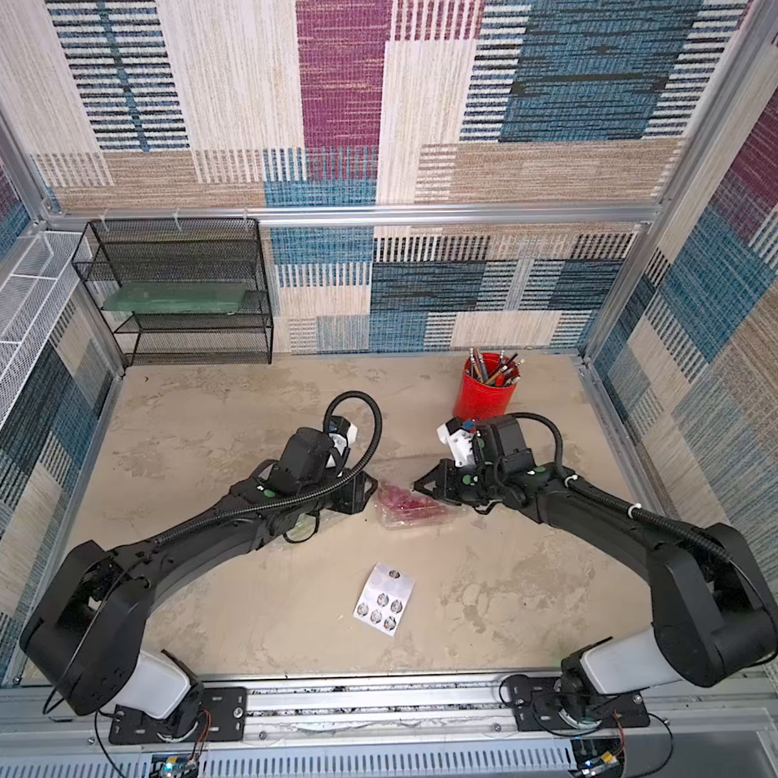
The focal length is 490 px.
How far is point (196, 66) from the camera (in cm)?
76.8
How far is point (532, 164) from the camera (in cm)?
90.6
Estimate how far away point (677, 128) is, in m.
0.863
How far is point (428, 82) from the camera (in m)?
0.794
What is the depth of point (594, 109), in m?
0.831
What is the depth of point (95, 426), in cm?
116.7
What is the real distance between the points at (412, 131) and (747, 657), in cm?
84.8
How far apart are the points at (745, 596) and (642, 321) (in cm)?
76.6
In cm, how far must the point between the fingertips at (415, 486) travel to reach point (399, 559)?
14.1
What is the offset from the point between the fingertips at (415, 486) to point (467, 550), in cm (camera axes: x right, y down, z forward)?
10.0, 12.4, 3.0
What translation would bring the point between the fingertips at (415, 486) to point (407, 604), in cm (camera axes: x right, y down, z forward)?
-2.2, 19.2, -5.0
